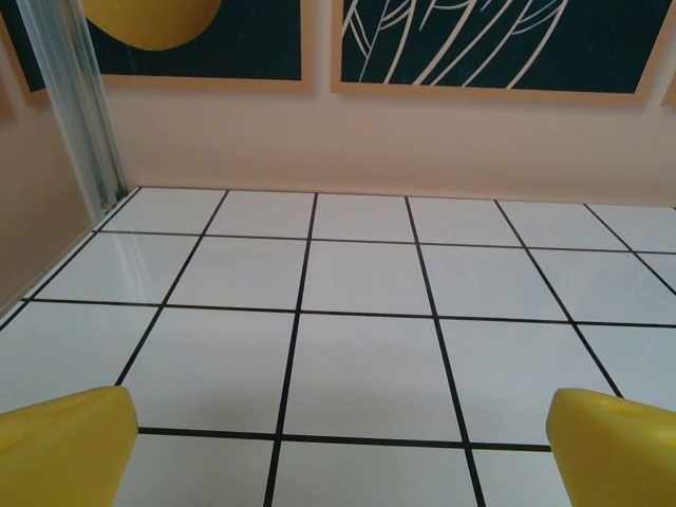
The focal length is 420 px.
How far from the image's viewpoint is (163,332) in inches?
11.14

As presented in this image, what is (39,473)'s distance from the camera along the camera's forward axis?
0.220 ft

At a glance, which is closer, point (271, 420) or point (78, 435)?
point (78, 435)

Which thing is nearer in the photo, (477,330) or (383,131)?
(477,330)

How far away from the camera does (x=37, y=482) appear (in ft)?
0.22

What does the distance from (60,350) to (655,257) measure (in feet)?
1.59

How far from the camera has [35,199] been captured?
0.40m

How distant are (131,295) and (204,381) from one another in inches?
4.33

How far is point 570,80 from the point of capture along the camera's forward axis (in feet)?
1.41

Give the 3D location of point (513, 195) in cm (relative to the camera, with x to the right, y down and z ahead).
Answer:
(21.2, -7.2, 49.7)

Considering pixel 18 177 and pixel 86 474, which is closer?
pixel 86 474

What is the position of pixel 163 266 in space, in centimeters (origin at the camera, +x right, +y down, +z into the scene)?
(-14.4, 0.9, 34.7)

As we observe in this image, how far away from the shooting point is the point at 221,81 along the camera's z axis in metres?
0.45

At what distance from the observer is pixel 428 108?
0.45m

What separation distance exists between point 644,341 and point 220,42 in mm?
455

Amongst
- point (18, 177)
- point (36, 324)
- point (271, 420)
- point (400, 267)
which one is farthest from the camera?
point (18, 177)

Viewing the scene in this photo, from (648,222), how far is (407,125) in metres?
0.27

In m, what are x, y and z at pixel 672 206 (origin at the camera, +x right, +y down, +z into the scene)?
(0.405, -0.059, 0.498)

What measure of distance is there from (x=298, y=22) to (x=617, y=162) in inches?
15.10

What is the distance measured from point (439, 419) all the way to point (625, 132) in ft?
1.35

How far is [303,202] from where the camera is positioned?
450 mm

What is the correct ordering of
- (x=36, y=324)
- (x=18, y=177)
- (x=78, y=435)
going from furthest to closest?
(x=18, y=177)
(x=36, y=324)
(x=78, y=435)

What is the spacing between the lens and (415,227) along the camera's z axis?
412mm
